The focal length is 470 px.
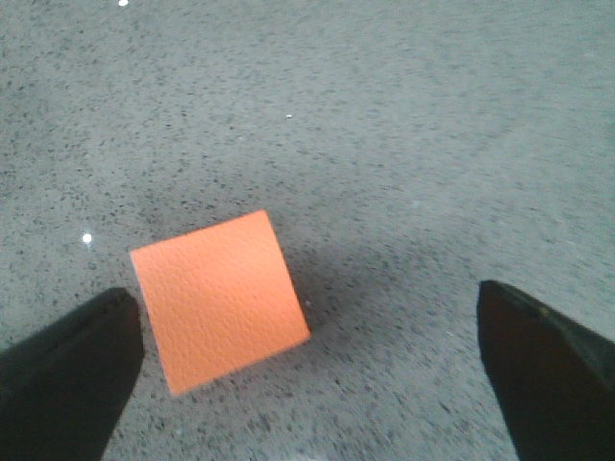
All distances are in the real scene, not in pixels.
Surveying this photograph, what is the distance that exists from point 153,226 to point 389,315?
0.464 ft

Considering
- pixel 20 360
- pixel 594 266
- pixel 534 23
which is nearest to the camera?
pixel 20 360

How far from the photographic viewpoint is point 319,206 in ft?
0.926

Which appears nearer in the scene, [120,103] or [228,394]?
[228,394]

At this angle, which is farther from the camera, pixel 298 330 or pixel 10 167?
pixel 10 167

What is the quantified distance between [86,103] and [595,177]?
33.2 cm

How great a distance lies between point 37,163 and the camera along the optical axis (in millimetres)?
260

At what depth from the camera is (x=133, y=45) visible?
0.295 m

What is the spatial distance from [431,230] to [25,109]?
0.247 meters

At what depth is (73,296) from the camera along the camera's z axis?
0.241 meters

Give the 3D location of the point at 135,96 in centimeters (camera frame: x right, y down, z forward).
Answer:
(-10.4, -6.8, 28.4)

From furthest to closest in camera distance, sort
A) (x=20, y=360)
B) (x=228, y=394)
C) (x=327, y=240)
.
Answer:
(x=327, y=240)
(x=228, y=394)
(x=20, y=360)

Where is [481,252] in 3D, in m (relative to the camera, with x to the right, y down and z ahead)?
(0.107, 0.026, 0.292)

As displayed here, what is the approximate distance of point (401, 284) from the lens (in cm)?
27.5

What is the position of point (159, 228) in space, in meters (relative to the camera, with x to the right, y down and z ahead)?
(-0.082, 0.010, 0.260)

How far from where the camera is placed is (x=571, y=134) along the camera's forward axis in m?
0.335

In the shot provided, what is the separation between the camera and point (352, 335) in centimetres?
26.1

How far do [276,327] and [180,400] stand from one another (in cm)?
7.9

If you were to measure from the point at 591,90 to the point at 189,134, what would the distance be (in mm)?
293

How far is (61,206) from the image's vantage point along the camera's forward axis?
25.5 centimetres

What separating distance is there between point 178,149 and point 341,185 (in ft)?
0.328

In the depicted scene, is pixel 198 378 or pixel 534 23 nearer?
pixel 198 378

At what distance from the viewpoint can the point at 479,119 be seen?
325 millimetres
